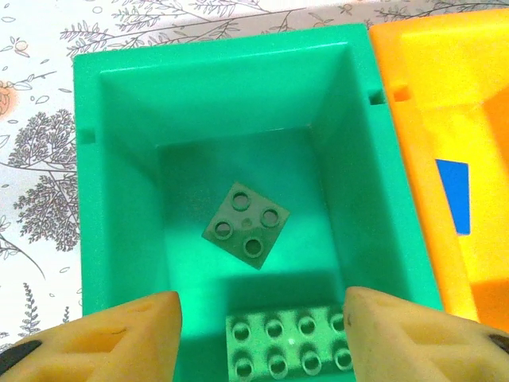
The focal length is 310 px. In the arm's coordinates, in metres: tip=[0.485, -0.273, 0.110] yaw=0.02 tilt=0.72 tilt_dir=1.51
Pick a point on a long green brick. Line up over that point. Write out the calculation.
Long green brick: pixel (291, 354)
Going straight down, the gripper lands at: (252, 290)
Offset right in the picture ~ 0.018 m
Offset up in the picture ~ -0.029 m
Picture right, in the arm's axes = (cos(yaw), sin(yaw)) = (cos(0.02), sin(0.02)) = (1.000, 0.020)
Picture up, in the arm's axes = (-sin(yaw), cos(yaw)) = (-0.020, 1.000)
Move = offset right * picture right + offset up * picture up = 0.018 * (1.000, 0.020) + (-0.029) * (-0.020, 1.000) = (0.019, -0.029) m
Goal = tip + move = (0.485, -0.273) + (0.019, -0.029) = (0.504, -0.302) m
Distance to move = sqrt(0.019**2 + (-0.029)**2) = 0.035 m
Lined up already (within 0.02 m)? 0.035 >= 0.02, so no
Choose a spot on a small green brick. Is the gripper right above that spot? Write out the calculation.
Small green brick: pixel (247, 227)
Going straight down, the gripper lands at: (252, 290)
Offset right in the picture ~ -0.003 m
Offset up in the picture ~ 0.031 m
Picture right, in the arm's axes = (cos(yaw), sin(yaw)) = (cos(0.02), sin(0.02)) = (1.000, 0.020)
Picture up, in the arm's axes = (-sin(yaw), cos(yaw)) = (-0.020, 1.000)
Move = offset right * picture right + offset up * picture up = -0.003 * (1.000, 0.020) + 0.031 * (-0.020, 1.000) = (-0.004, 0.031) m
Goal = tip + move = (0.485, -0.273) + (-0.004, 0.031) = (0.481, -0.242) m
Distance to move = sqrt((-0.004)**2 + 0.031**2) = 0.031 m
Lined up (within 0.02 m)? 0.031 >= 0.02, so no
